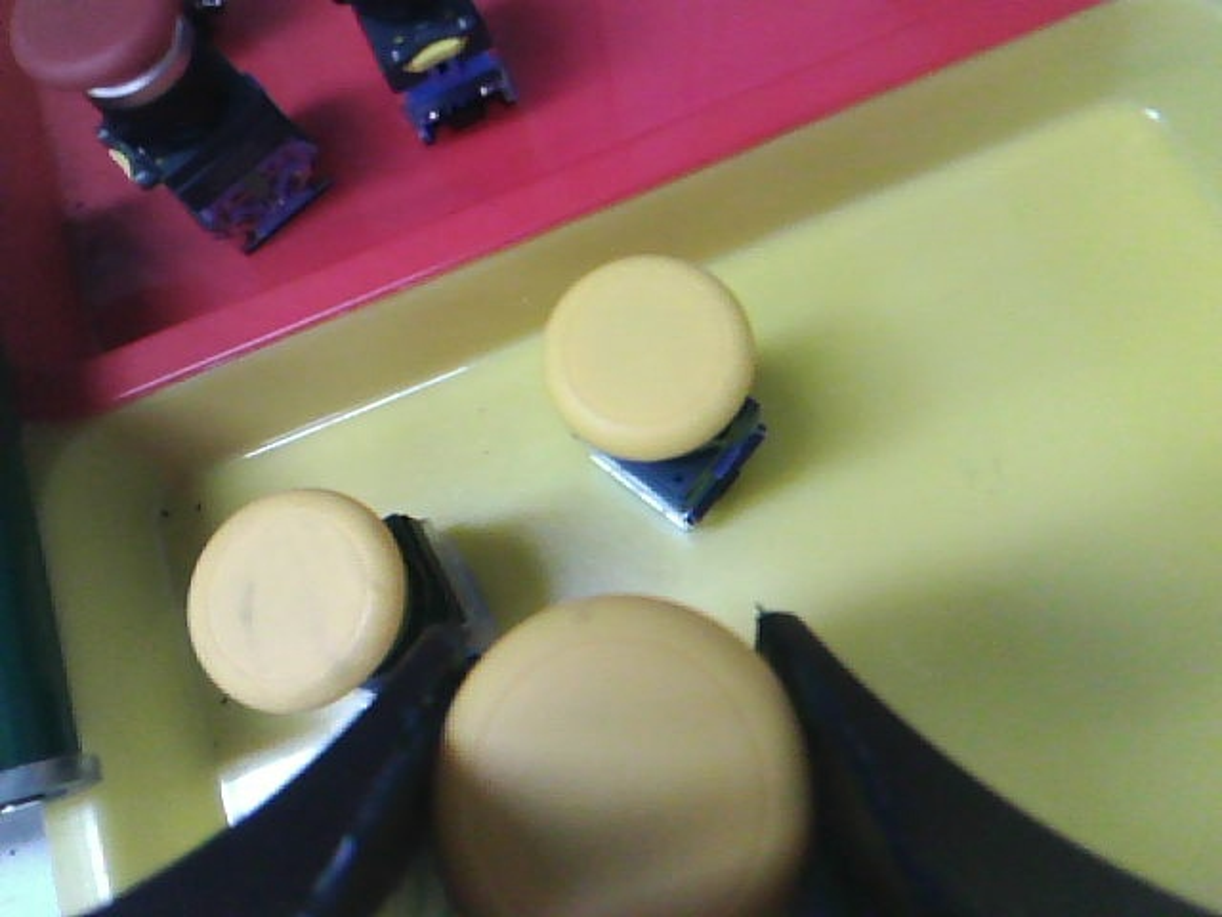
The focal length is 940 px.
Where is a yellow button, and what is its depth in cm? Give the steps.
Position in the image: (623, 767)
Edges: (440, 756), (804, 756)
Size in pixels = 804 - 440 = 364 px
True size: about 3.4 cm
Distance from the camera = focal length * true size / size in pixels = 940 * 3.4 / 364 = 8.8 cm
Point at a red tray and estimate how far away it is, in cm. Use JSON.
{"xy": [631, 98], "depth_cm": 26.7}
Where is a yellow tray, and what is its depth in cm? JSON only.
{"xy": [995, 383], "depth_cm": 23.5}
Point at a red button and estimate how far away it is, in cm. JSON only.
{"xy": [105, 42], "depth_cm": 20.0}
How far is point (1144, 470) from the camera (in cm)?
22.5
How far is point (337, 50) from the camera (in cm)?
28.4
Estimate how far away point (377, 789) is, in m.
0.078
